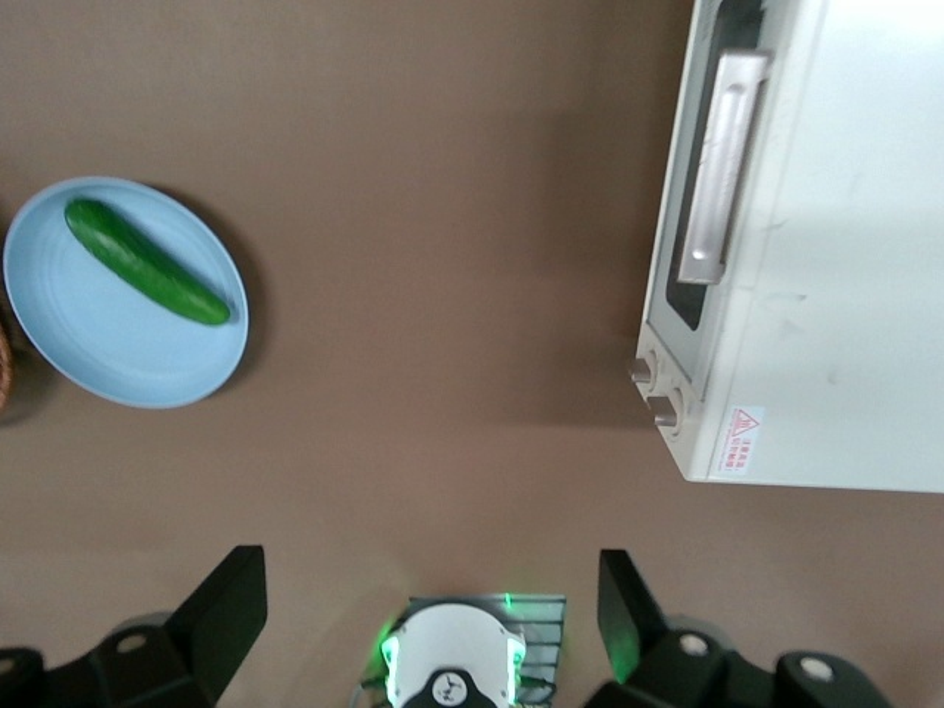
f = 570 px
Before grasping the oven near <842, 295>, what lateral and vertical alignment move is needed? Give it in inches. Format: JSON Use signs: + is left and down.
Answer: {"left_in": -9.1, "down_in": -2.5}
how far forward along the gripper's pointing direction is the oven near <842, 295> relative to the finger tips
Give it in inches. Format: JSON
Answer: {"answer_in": 7.9}
